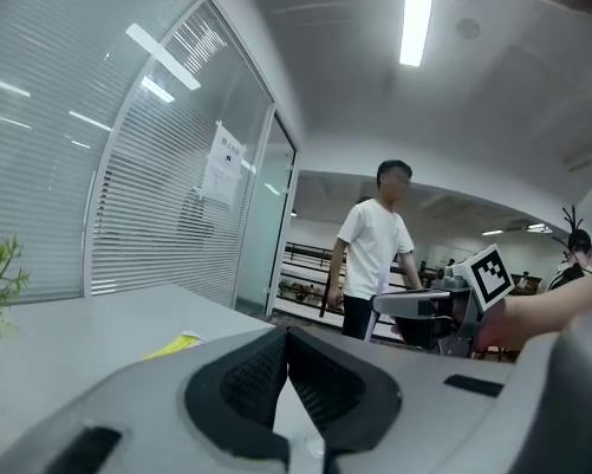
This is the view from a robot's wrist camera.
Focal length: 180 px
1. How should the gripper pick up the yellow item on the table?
Gently, with a light pinch
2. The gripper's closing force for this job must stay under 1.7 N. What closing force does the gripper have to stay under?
It has to stay under 1.7 N.
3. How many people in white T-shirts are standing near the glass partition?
There is one person in a white T-shirt.
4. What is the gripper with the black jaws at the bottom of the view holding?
Nothing
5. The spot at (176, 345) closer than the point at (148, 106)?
Yes
